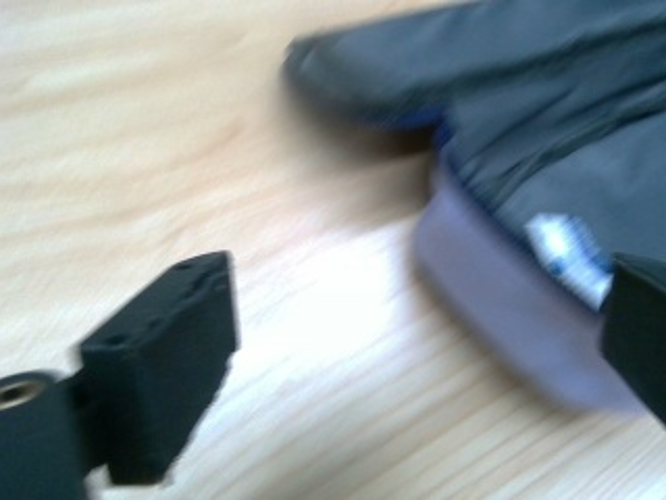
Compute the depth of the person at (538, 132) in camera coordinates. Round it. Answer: I don't see the person anywhere in the frame.
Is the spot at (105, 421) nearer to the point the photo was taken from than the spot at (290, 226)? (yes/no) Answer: yes
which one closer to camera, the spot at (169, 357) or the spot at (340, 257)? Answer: The spot at (169, 357).
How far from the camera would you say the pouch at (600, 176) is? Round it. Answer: It's roughly 18 centimetres from the lens.
